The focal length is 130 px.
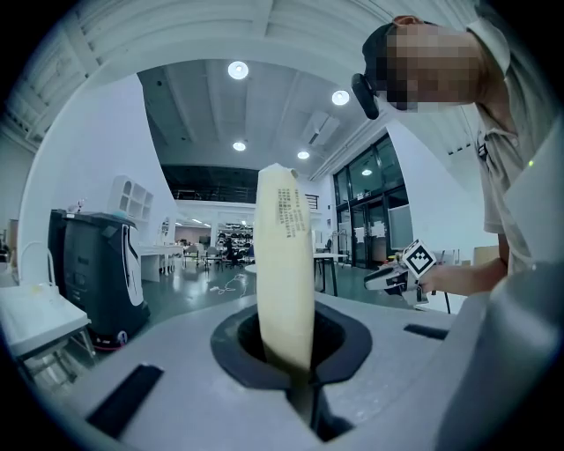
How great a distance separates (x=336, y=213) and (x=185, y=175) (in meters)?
8.831

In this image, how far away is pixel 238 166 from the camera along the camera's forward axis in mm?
6365

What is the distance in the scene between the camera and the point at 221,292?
7.237 ft

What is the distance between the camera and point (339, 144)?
16.806 ft

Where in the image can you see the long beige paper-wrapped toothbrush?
(286,263)

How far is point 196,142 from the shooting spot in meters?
5.616

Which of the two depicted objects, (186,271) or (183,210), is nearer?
(186,271)

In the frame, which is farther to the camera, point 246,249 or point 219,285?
point 246,249

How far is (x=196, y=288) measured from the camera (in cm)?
218.8

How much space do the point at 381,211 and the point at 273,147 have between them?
5.750m

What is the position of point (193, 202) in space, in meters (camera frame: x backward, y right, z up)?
(-5.513, -4.171, 1.026)

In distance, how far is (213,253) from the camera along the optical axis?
13.651 feet

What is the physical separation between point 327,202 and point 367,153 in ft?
9.443

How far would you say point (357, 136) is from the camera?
13.310 feet

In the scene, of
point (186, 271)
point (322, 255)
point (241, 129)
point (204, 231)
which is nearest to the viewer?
point (322, 255)

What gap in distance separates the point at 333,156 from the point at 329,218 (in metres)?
2.889

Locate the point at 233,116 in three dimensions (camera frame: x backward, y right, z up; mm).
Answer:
(-4705, -2129, 4716)

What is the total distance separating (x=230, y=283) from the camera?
2.799m
